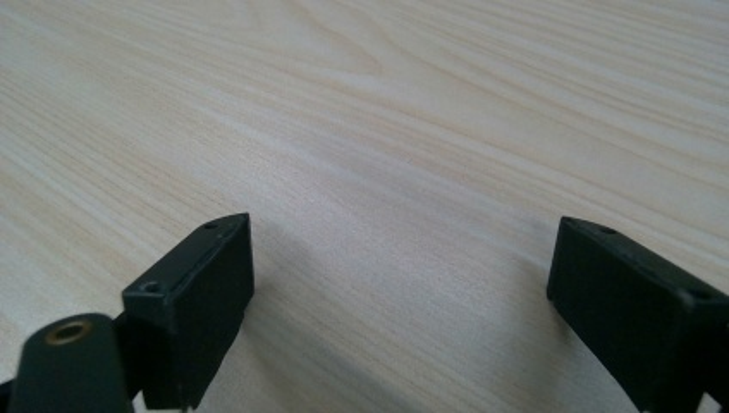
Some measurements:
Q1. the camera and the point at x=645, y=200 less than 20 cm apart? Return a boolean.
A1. True

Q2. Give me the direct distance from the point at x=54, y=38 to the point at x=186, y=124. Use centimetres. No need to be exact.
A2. They're about 8 cm apart.

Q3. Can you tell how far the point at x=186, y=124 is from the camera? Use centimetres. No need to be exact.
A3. 13 cm, roughly.

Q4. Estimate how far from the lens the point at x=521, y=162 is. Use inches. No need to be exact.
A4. It's roughly 5 in from the lens.

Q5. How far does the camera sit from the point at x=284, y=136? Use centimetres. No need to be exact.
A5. Close to 13 cm.

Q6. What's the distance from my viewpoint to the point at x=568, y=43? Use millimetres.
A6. Close to 152 mm.

